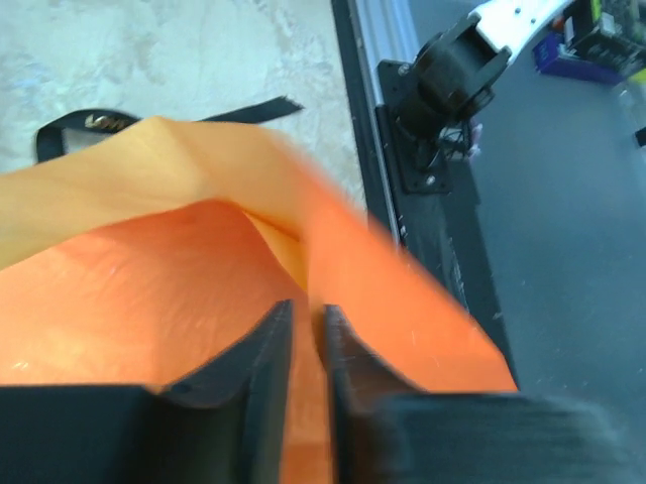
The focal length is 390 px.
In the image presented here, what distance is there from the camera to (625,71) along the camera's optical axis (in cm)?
65.0

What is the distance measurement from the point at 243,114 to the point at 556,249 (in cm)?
44.6

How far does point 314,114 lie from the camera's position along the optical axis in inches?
19.00

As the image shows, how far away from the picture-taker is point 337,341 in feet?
0.336

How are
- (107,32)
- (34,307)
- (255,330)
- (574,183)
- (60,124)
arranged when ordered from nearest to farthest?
(255,330) < (34,307) < (60,124) < (107,32) < (574,183)

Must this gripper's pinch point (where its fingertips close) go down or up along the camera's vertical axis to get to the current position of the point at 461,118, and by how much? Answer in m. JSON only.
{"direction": "up", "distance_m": 0.162}

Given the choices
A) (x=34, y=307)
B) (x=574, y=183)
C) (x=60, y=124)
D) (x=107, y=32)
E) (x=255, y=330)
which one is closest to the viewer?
(x=255, y=330)

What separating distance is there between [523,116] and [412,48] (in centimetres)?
20.1

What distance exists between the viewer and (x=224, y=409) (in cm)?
4.9

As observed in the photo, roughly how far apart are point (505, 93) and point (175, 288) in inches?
22.17

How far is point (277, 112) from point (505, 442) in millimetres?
470

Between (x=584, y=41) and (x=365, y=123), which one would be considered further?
(x=584, y=41)

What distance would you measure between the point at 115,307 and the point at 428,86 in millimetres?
363

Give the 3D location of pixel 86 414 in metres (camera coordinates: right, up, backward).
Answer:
(-0.020, -0.014, -0.032)

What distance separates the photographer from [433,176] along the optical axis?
497 millimetres

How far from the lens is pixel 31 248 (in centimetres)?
27.1

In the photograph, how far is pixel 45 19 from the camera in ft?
1.333

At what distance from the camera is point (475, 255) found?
485 millimetres

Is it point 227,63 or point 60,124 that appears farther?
point 227,63

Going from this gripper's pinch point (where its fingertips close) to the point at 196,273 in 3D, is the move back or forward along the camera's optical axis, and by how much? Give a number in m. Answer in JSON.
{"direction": "forward", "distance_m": 0.159}

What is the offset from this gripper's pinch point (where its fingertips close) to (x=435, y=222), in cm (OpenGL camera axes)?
(13.8, 5.3, -33.4)

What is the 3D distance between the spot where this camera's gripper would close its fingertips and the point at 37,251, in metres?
0.235

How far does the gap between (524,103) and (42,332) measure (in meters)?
0.676

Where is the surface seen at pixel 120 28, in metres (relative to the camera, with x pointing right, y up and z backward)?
(-0.232, 0.241, -0.432)

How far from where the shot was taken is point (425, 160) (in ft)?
1.624

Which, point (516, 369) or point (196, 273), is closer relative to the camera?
point (196, 273)

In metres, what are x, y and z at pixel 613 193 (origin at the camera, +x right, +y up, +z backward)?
(0.450, 0.083, -0.617)
